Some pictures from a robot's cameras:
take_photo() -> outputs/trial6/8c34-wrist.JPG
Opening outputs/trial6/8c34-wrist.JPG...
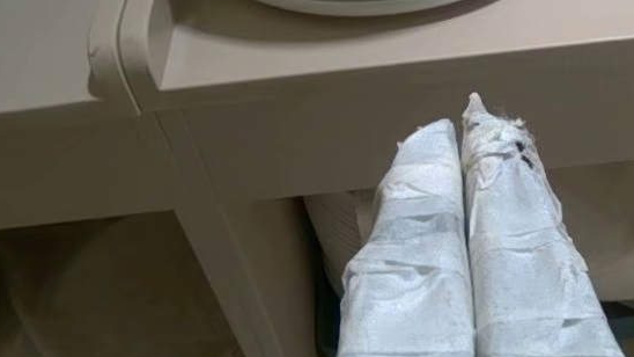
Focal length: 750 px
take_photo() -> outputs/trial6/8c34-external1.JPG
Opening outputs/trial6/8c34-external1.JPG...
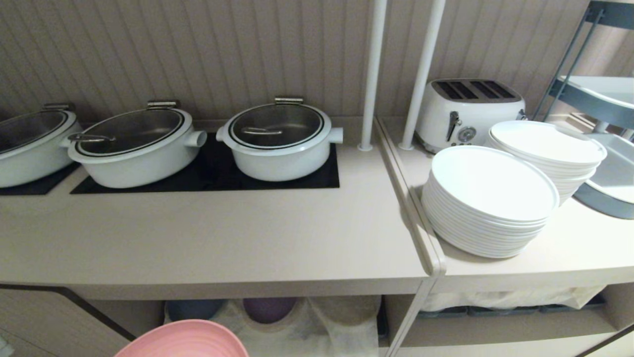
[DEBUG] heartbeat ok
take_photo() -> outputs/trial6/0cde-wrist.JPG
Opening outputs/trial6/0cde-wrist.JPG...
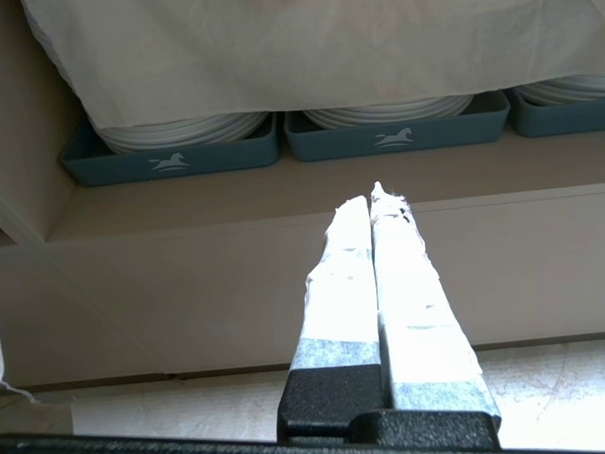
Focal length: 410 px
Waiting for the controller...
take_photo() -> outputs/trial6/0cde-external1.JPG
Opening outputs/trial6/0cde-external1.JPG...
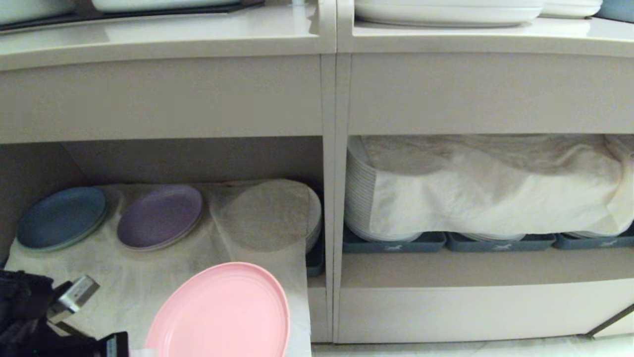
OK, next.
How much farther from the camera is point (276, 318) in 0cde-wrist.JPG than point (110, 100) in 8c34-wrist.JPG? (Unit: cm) 18.4 cm
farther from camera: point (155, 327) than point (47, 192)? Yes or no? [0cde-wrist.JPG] yes
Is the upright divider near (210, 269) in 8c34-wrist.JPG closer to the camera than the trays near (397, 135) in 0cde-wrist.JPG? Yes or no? no
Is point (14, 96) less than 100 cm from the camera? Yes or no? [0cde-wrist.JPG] yes
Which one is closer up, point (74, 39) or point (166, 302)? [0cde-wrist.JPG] point (74, 39)
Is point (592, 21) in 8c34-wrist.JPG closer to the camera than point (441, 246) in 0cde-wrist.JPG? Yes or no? yes
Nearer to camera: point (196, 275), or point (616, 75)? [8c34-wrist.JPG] point (616, 75)
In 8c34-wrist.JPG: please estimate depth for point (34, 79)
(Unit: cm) approx. 39.9 cm
